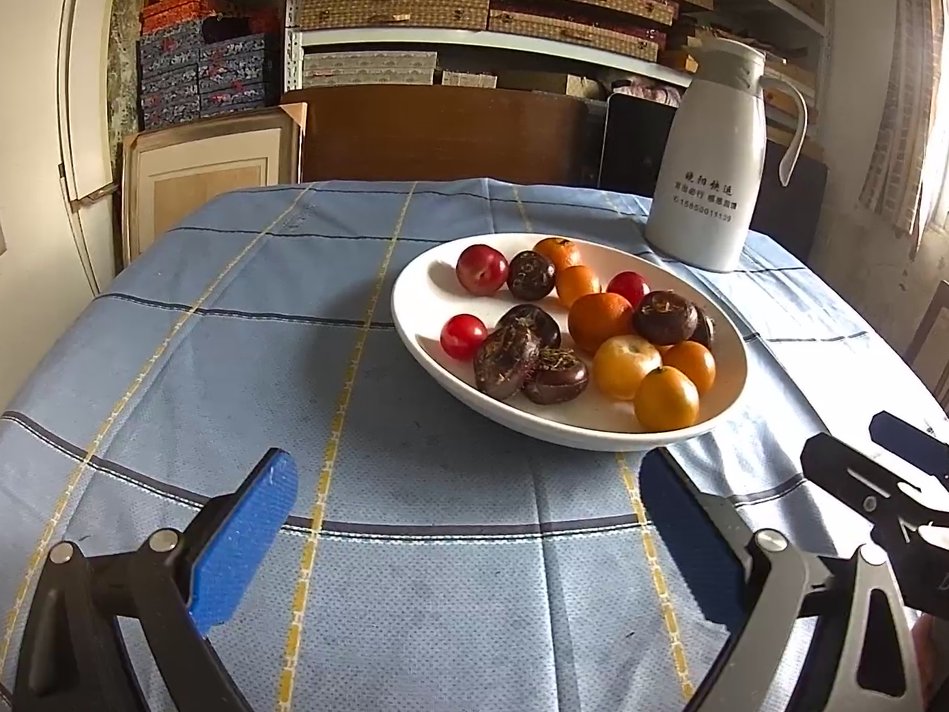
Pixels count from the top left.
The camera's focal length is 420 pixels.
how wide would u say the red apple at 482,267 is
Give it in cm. 4.0
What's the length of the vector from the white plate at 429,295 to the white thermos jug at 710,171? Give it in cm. 37.0
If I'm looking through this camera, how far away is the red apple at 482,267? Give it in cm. 31.8
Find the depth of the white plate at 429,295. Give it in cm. 30.9
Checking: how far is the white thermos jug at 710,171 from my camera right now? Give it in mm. 410
